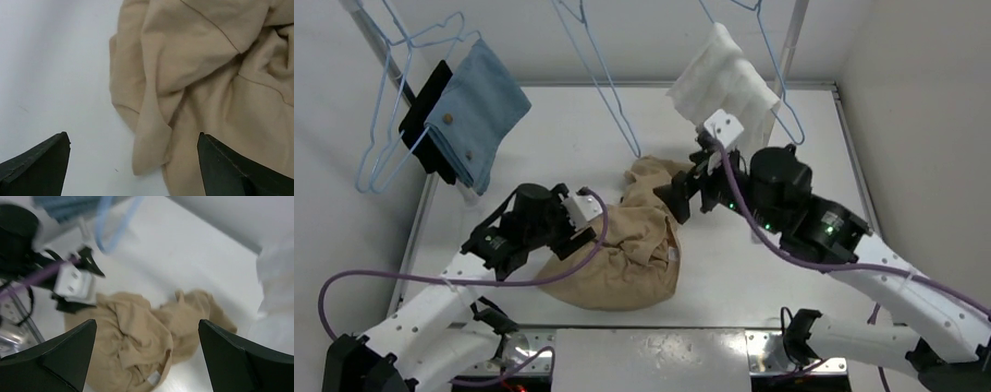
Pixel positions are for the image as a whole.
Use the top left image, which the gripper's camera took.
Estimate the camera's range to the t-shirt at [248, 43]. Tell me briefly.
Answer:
Depth: 191 mm.
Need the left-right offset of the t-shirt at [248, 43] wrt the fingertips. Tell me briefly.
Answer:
It comes to 80 mm to the right.
